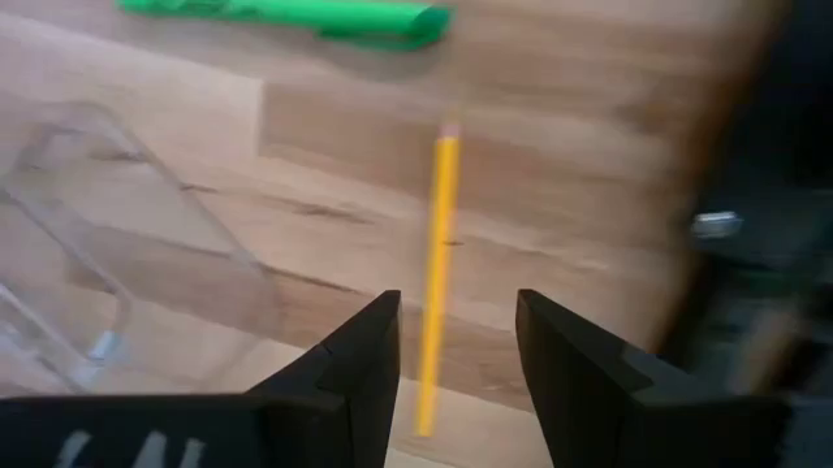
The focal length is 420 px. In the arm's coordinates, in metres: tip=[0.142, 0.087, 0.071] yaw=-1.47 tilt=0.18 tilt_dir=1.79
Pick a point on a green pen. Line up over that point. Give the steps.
Green pen: pixel (395, 25)
Spot straight below the gripper: (483, 202)
Gap right in the image ≈ -0.038 m
Gap up in the image ≈ 0.073 m
Image right, in the arm's axes = (cos(yaw), sin(yaw)) = (cos(-1.47), sin(-1.47)) = (0.101, -0.995)
Image up, in the arm's axes = (-sin(yaw), cos(yaw)) = (0.995, 0.101)
Move = gap right × image right + gap up × image up = -0.038 × (0.101, -0.995) + 0.073 × (0.995, 0.101) = (0.069, 0.045) m
New position = tip + move = (0.142, 0.087) + (0.069, 0.045) = (0.211, 0.132) m
Length of the move = √(0.069² + 0.045²) = 0.082 m
Lined up to begin with (within 0.02 m)? 0.082 ≥ 0.02, so no
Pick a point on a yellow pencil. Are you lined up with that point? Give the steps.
Yellow pencil: pixel (447, 160)
Spot straight below the gripper: (483, 202)
Gap right in the image ≈ -0.017 m
Gap up in the image ≈ 0.019 m
Image right, in the arm's axes = (cos(yaw), sin(yaw)) = (cos(-1.47), sin(-1.47)) = (0.101, -0.995)
Image up, in the arm's axes = (-sin(yaw), cos(yaw)) = (0.995, 0.101)
Move = gap right × image right + gap up × image up = -0.017 × (0.101, -0.995) + 0.019 × (0.995, 0.101) = (0.017, 0.019) m
New position = tip + move = (0.142, 0.087) + (0.017, 0.019) = (0.159, 0.106) m
Length of the move = √(0.017² + 0.019²) = 0.025 m
Lined up (within 0.02 m)? 0.025 ≥ 0.02, so no
